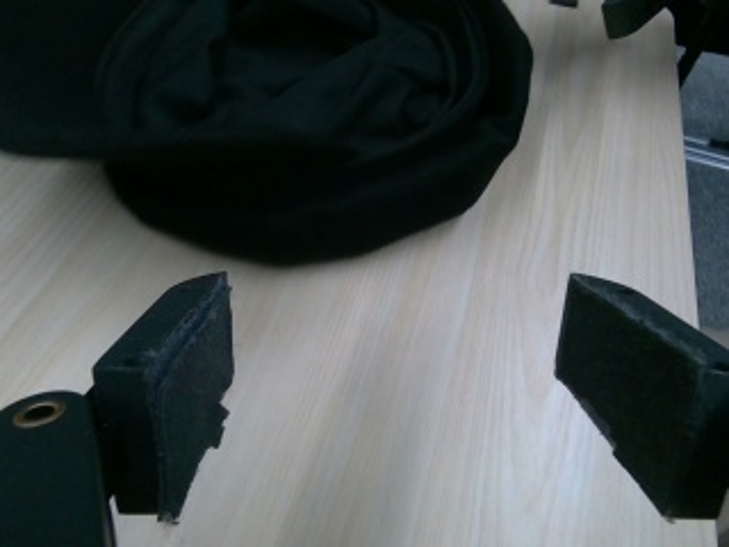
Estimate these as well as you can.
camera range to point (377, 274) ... 9.2 inches
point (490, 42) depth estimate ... 10.3 inches
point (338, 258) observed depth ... 9.3 inches
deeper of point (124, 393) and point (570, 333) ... point (570, 333)
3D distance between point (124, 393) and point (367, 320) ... 6.3 inches
